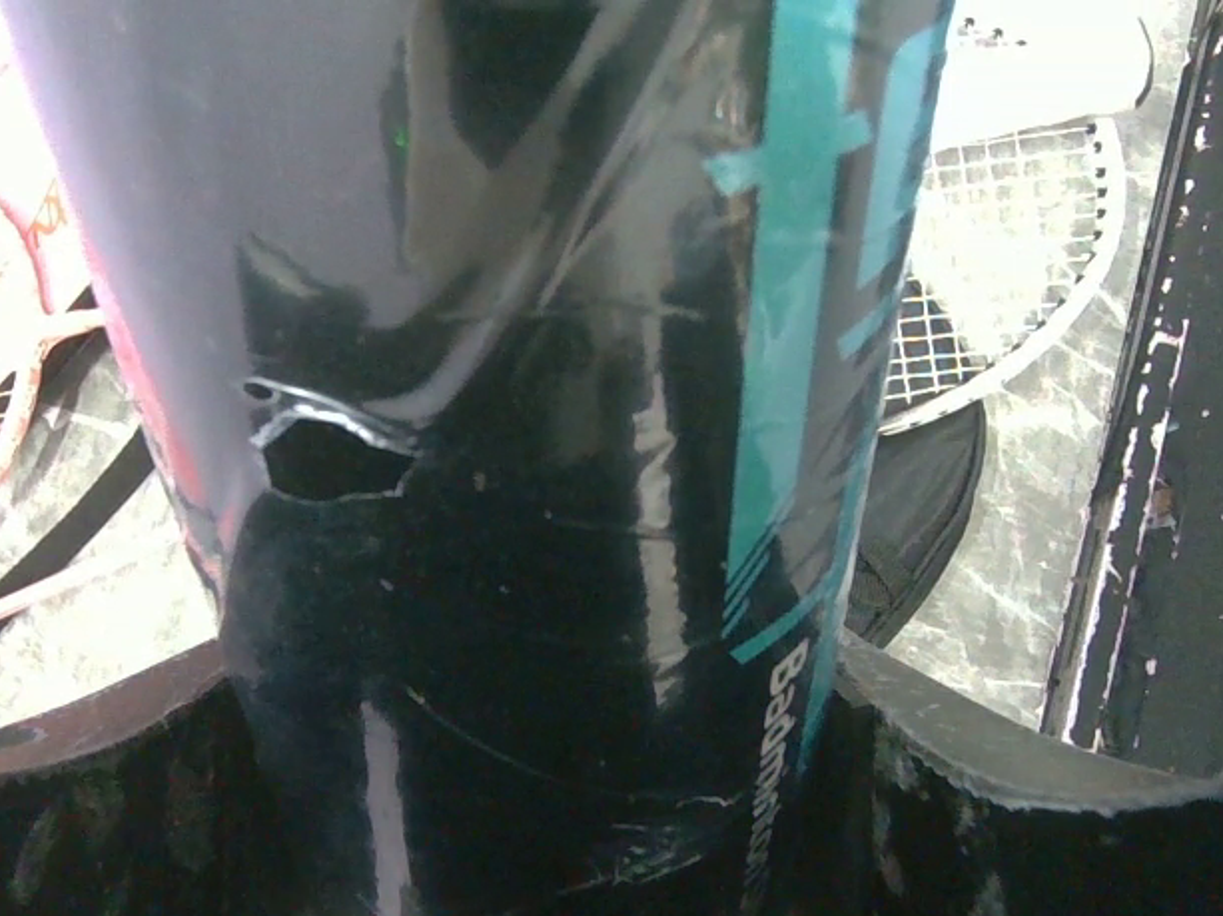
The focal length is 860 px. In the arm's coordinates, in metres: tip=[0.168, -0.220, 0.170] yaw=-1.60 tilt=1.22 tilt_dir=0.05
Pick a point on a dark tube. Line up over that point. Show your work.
Dark tube: pixel (497, 234)
Where the gripper would land: (563, 585)
Error right in the image ≈ 0.021 m, after correcting for the viewing angle (in raw pixels, the point is left of the landing spot)
Error up in the image ≈ 0.000 m
Image right, in the arm's axes = (cos(yaw), sin(yaw)) = (cos(-1.60), sin(-1.60)) = (-0.029, -1.000)
Image up, in the arm's axes = (-sin(yaw), cos(yaw)) = (1.000, -0.029)
Move = error right · image right + error up · image up = 0.021 · (-0.029, -1.000) + 0.000 · (1.000, -0.029) = (-0.001, -0.021) m
Target = tip + move = (0.168, -0.220) + (-0.001, -0.021) = (0.167, -0.241) m
Distance to move = √((-0.001)² + (-0.021)²) = 0.021 m
Lined up before moving (within 0.02 m)? 0.021 ≥ 0.02, so no
